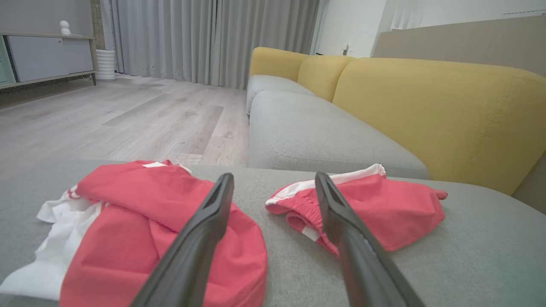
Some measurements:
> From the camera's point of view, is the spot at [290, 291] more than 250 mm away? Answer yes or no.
No
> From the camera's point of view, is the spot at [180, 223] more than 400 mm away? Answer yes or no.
No
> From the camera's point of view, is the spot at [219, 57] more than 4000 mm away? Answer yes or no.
No
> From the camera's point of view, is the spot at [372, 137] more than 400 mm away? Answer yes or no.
Yes
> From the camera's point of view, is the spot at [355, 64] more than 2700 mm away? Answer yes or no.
No
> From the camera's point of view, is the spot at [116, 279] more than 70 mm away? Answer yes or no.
Yes
